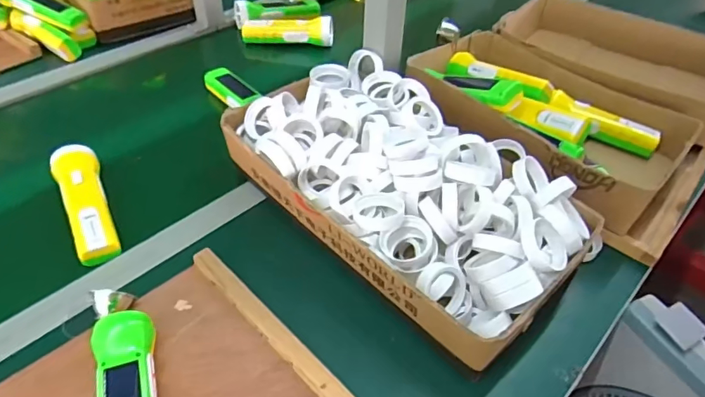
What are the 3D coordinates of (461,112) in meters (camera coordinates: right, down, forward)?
(0.141, -0.111, 0.631)

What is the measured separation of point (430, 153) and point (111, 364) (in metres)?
0.374

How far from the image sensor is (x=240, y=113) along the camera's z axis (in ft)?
2.009

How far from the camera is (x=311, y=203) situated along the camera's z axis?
0.511 meters

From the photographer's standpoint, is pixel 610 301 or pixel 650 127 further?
pixel 650 127

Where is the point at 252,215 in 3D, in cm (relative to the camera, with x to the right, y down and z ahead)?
(-12.1, 2.0, 59.2)

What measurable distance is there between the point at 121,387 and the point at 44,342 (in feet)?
0.416

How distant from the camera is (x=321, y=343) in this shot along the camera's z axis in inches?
19.59

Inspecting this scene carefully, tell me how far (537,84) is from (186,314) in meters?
0.546

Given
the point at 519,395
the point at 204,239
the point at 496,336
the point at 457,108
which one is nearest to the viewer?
the point at 496,336

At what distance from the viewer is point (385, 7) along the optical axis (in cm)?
62.0

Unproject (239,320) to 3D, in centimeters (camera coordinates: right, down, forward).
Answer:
(-11.3, 12.3, 49.0)

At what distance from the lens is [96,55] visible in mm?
861

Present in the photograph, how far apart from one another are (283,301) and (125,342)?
0.155 m

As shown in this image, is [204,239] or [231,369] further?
[204,239]

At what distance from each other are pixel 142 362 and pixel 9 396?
0.129 meters

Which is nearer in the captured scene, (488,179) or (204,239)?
(488,179)

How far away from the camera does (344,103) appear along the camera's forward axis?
0.587m

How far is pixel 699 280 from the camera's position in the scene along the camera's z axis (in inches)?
50.17

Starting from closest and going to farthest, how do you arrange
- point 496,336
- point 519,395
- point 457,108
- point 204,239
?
point 496,336 < point 519,395 < point 204,239 < point 457,108

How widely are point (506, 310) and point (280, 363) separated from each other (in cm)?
21.6

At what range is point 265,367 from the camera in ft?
1.507

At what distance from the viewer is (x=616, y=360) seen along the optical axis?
1.850ft
